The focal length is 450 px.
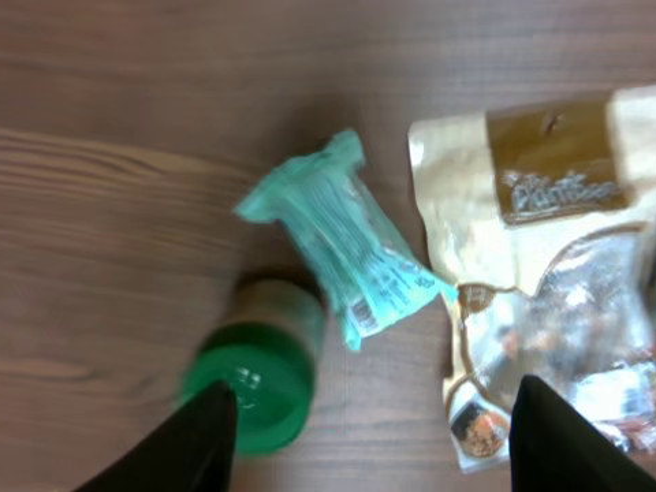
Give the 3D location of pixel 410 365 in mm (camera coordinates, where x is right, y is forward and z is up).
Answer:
(57, 300, -82)

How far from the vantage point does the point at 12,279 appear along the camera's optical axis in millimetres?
313

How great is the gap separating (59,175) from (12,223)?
49 millimetres

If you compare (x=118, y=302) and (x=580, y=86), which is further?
(x=118, y=302)

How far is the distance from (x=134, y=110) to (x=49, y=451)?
0.914 ft

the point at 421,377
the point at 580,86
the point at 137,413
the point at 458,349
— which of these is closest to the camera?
the point at 580,86

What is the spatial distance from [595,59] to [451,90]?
0.257 feet

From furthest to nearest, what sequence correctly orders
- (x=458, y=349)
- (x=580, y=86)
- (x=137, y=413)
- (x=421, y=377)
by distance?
(x=137, y=413), (x=421, y=377), (x=458, y=349), (x=580, y=86)

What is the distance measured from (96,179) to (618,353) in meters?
0.334

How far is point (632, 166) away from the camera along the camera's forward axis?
234 mm

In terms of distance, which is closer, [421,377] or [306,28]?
[306,28]

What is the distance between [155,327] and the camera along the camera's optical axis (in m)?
0.312

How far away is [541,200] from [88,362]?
0.322 metres

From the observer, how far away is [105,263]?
0.986ft

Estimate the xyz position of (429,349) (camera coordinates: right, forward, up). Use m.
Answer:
(0.069, 0.294, -0.069)

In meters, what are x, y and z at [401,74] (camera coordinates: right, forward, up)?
(0.041, 0.243, 0.095)

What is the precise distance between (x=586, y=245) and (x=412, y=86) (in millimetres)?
130

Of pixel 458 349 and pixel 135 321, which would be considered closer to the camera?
pixel 458 349

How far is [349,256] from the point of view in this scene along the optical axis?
0.244 metres

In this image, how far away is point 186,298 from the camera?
302mm

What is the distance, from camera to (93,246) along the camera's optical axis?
0.977 ft

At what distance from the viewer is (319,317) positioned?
27.7cm

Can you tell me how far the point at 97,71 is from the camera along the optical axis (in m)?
0.262
